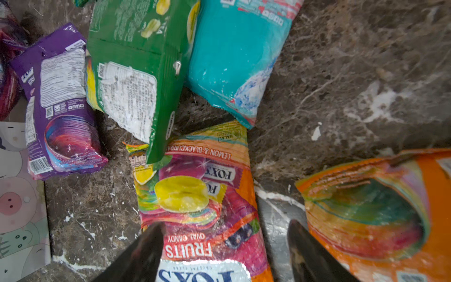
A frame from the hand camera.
**Question:** Would the green packet at [141, 32] survive a crop that discards everything to the left of the gripper? Return JSON.
**Answer:** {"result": "no"}

**Question:** If the green packet at [141, 32] had to be moved to sit on the centre marker, should it go left or right? Return JSON.
**Answer:** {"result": "right"}

